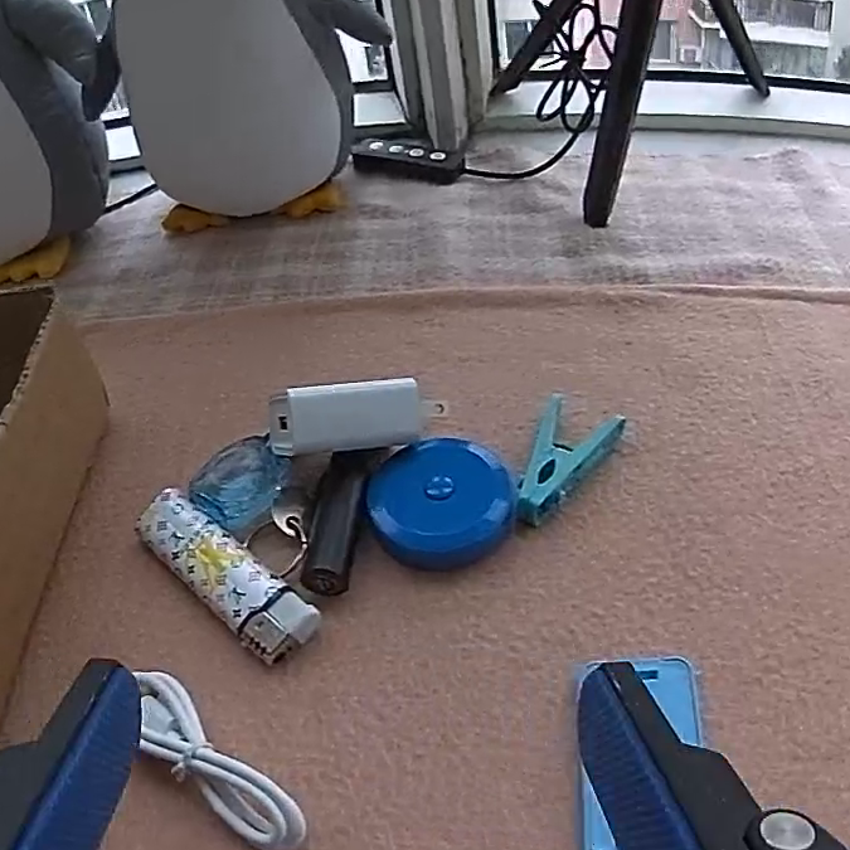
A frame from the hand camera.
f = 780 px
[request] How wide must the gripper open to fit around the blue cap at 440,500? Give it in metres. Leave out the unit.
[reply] 0.050
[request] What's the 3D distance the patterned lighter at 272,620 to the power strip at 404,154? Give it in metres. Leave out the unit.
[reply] 0.312
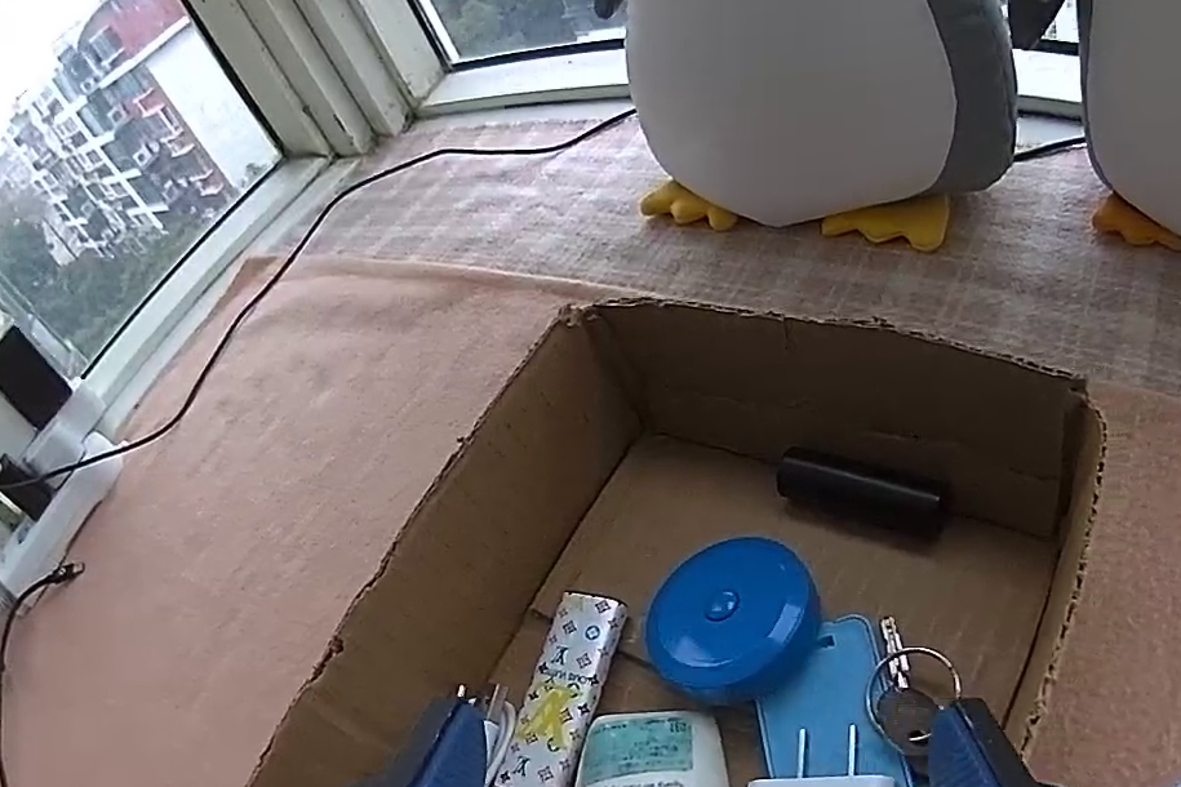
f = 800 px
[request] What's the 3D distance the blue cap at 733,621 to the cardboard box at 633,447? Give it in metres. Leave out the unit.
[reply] 0.096
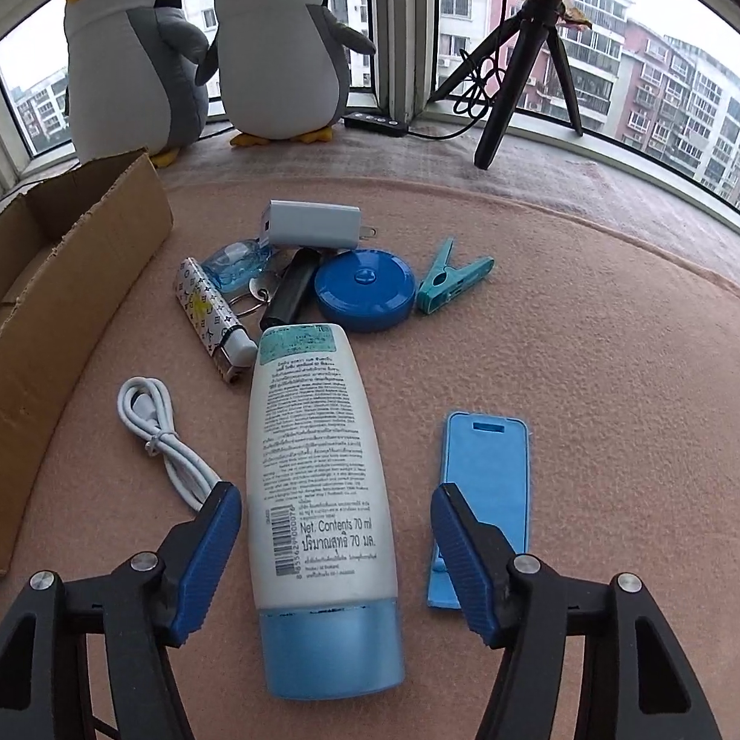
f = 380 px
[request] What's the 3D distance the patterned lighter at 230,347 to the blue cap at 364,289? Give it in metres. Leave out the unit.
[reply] 0.068
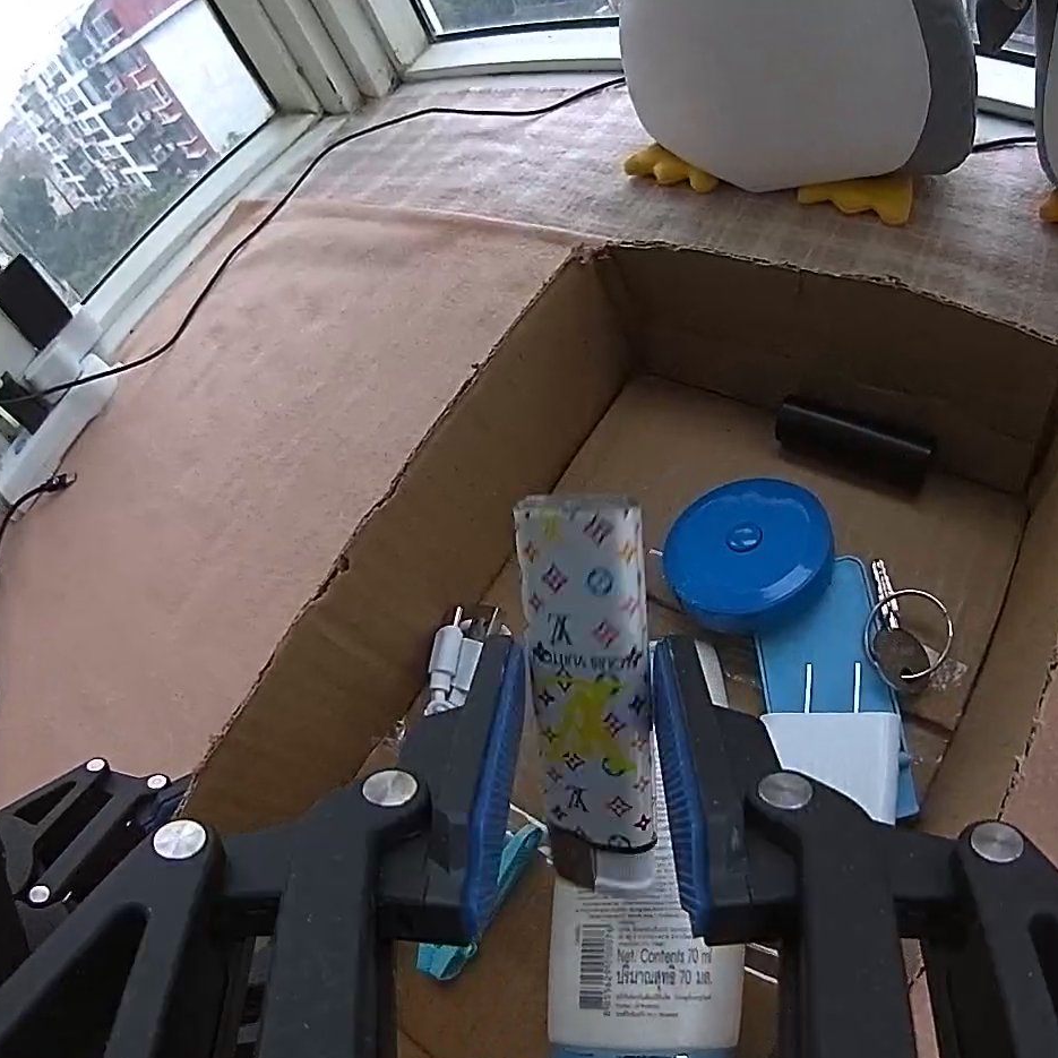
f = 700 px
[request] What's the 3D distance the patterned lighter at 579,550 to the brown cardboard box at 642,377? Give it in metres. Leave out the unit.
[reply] 0.161
